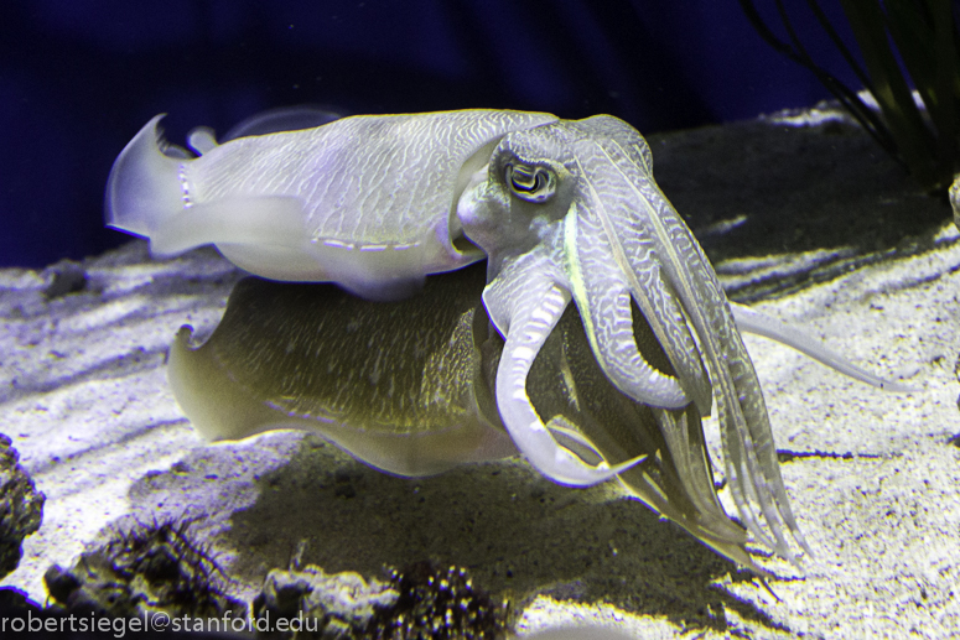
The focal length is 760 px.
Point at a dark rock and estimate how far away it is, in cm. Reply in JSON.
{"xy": [145, 577], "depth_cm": 27.8}
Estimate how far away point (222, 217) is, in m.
0.314
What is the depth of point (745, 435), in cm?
26.1
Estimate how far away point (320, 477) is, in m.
0.365
